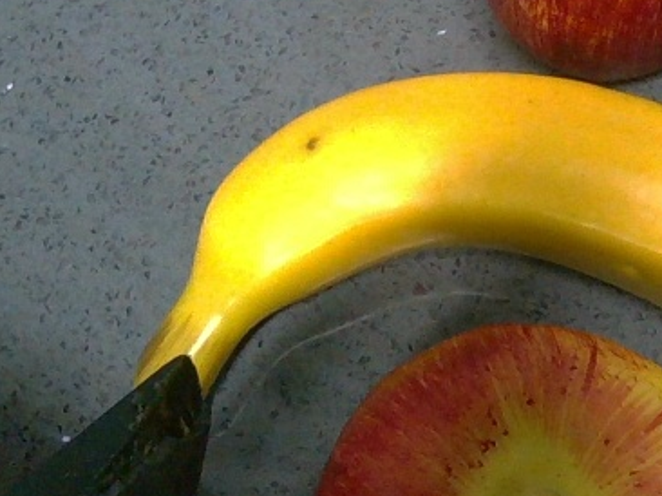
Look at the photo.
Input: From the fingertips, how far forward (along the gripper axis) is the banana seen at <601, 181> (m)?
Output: approx. 0.052m
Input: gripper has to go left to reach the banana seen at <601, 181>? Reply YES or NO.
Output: NO
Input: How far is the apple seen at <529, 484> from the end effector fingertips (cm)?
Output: approx. 1.8cm
